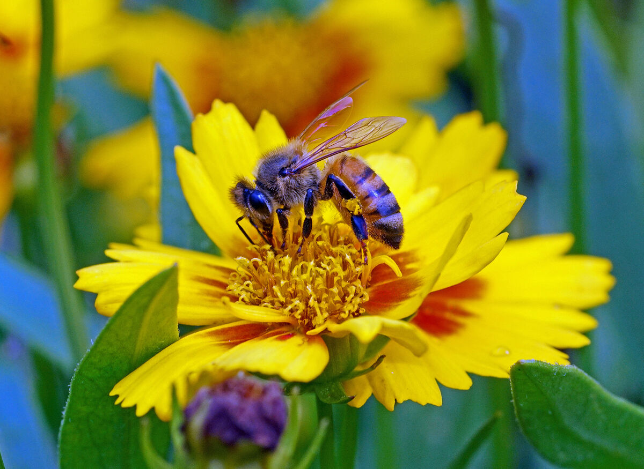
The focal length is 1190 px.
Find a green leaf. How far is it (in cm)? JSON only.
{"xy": [111, 364], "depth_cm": 8.1}
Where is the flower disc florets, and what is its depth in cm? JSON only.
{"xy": [306, 278], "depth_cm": 9.1}
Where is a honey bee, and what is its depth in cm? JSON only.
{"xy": [330, 183], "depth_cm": 10.2}
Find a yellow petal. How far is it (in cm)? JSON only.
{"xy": [152, 262], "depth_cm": 8.9}
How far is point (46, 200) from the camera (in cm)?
9.8
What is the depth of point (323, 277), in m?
0.092
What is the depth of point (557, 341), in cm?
9.1
